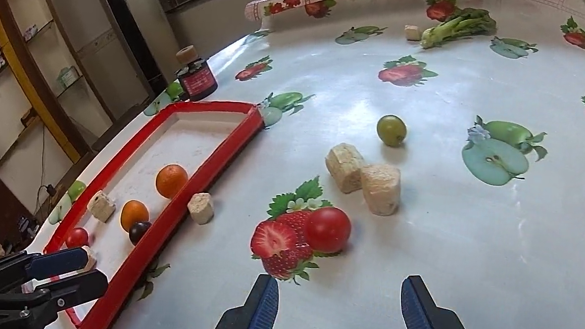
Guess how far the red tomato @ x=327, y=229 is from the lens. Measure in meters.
0.198
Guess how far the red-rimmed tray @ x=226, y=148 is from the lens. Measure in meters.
0.288
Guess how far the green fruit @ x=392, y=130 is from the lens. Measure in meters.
0.254
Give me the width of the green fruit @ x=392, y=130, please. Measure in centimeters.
2.8
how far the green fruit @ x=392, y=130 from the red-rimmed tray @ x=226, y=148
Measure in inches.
6.4
